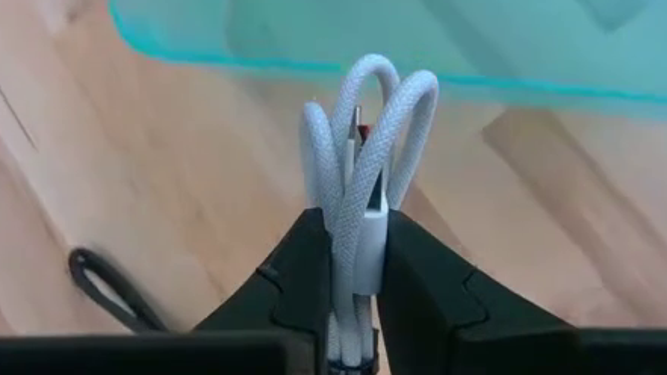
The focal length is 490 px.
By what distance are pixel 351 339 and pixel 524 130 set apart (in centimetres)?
12.2

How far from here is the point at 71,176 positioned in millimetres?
211

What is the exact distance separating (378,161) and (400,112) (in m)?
0.011

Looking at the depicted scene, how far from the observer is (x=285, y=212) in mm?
199

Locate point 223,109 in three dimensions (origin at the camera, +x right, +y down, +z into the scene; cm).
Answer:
(-4.6, -3.2, 20.0)

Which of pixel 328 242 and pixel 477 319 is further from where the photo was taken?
pixel 328 242

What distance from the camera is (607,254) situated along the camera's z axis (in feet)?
0.602

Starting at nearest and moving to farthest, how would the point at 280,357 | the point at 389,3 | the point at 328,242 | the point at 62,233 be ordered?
the point at 280,357 → the point at 328,242 → the point at 389,3 → the point at 62,233

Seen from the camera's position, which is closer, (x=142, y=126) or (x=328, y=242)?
(x=328, y=242)

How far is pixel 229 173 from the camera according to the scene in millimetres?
201

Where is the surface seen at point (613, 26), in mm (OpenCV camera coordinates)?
(102, -59, 180)

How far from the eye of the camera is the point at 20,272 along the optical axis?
21.6 cm

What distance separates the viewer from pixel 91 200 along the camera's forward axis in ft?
0.688

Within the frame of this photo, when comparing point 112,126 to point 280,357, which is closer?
point 280,357

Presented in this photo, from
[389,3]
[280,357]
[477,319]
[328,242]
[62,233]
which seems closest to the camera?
[280,357]

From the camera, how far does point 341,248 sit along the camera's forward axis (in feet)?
0.303

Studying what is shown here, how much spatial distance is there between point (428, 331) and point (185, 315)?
159 mm

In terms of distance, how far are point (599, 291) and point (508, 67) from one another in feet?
0.287

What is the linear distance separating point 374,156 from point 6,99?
0.200 metres

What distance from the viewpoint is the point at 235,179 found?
0.659 feet

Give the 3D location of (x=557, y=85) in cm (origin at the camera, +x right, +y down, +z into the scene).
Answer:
(8.2, -3.8, 18.3)

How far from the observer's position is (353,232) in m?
0.092

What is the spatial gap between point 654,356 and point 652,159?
17.1 cm
